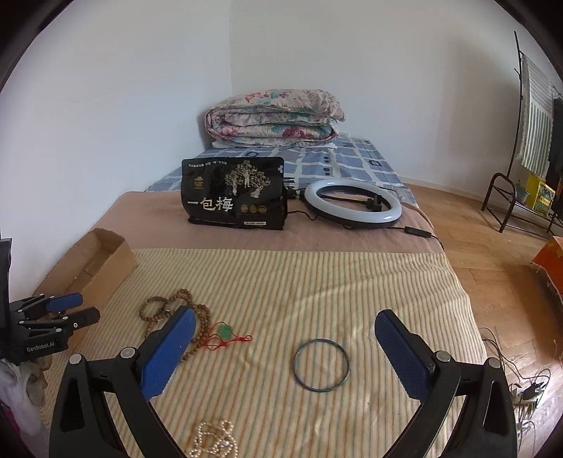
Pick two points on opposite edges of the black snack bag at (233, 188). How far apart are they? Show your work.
Physical span ~ 14.7 cm
Edges: (233, 157), (233, 227)
Span in the image = 227 - 157 = 70 px
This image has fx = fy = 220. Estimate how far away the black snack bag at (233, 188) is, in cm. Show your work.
Distance from the camera = focal length * physical span / span in the image = 220 * 14.7 / 70 = 46.2 cm
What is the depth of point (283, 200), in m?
0.425
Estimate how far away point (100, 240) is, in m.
0.384
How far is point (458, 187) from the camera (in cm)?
139.5
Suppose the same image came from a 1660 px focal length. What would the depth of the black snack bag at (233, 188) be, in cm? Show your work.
Distance from the camera = focal length * physical span / span in the image = 1660 * 14.7 / 70 = 348.6 cm
